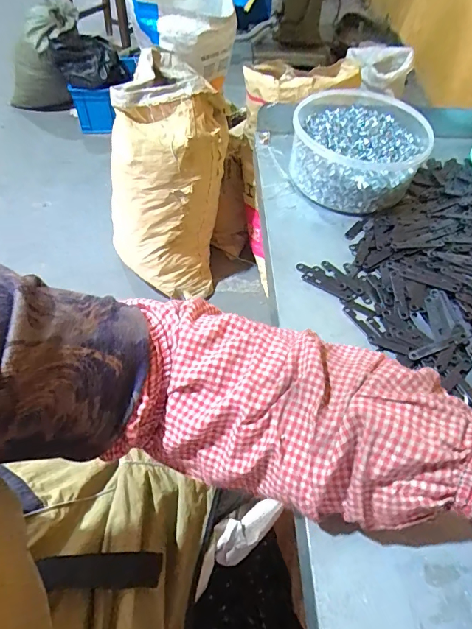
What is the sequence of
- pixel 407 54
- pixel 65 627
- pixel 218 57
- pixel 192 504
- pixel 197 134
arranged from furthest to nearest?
pixel 407 54 → pixel 218 57 → pixel 197 134 → pixel 192 504 → pixel 65 627

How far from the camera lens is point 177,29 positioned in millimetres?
1331

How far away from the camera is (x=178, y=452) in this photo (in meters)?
0.279

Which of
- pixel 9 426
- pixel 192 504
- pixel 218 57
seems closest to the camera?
pixel 9 426

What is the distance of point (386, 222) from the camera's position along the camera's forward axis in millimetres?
457

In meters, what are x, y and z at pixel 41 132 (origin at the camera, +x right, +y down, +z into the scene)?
(-1.017, -0.952, 2.186)

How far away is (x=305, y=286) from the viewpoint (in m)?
0.402

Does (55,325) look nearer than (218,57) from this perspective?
Yes

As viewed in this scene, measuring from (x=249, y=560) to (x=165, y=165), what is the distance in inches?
37.24

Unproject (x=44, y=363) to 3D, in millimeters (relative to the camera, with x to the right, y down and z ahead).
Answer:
(-99, 25, 216)

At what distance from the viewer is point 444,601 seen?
254 millimetres

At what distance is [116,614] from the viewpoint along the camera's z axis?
385mm

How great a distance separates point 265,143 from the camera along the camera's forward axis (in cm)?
54.6

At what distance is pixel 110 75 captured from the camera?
79.89 inches

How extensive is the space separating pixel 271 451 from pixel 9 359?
153 millimetres

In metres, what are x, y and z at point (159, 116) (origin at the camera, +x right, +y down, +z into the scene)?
(-0.202, -0.524, 1.106)

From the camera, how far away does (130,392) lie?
0.252 m

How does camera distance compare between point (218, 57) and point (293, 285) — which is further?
point (218, 57)

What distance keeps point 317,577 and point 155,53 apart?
135.3 centimetres

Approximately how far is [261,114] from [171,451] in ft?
1.481

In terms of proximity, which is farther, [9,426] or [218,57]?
[218,57]

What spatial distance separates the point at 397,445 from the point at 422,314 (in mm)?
186

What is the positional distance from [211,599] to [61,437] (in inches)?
27.32
